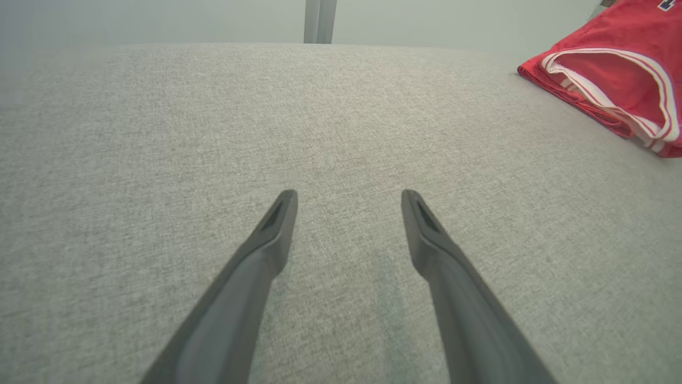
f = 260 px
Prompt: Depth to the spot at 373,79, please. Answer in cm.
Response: Around 25.5 centimeters

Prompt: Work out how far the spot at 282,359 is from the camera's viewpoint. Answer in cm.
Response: Around 9.1 centimeters

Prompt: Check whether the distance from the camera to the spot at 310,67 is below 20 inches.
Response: Yes

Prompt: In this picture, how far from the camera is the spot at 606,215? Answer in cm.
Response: Around 17.7 centimeters

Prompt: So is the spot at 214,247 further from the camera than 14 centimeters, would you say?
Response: No

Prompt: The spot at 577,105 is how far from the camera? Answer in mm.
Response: Around 314 millimeters

